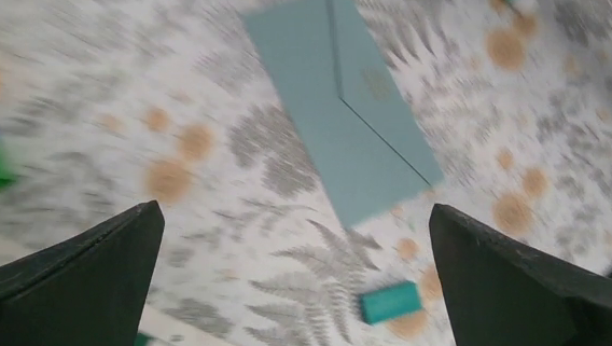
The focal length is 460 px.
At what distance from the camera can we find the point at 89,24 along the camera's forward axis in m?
0.40

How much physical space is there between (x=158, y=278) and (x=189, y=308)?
0.04 meters

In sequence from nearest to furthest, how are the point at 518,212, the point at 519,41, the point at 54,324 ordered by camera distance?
the point at 54,324 → the point at 518,212 → the point at 519,41

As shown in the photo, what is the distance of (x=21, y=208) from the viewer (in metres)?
0.36

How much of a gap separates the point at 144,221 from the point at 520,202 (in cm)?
41.5

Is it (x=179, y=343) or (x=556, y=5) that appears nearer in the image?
(x=179, y=343)

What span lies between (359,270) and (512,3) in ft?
1.09

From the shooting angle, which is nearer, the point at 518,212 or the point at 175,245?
the point at 175,245

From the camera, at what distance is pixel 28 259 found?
0.312 feet

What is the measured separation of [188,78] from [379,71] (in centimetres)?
18.1

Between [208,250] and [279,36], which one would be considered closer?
[208,250]

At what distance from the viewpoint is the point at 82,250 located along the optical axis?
0.329 feet

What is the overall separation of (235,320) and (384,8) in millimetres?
328

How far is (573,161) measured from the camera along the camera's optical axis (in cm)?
48.0

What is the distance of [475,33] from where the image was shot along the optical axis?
1.574ft

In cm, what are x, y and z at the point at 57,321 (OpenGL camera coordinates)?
(-4.7, -2.8, -8.7)

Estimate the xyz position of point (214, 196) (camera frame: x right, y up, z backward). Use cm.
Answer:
(-7.8, -2.0, -39.6)

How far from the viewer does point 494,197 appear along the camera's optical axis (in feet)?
1.49

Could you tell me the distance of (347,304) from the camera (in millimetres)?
405

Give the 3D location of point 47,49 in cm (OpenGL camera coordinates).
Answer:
(-22.0, 10.6, -38.5)

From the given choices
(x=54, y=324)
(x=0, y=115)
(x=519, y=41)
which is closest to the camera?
(x=54, y=324)

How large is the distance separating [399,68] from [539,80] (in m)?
0.16

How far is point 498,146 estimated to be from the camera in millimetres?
463
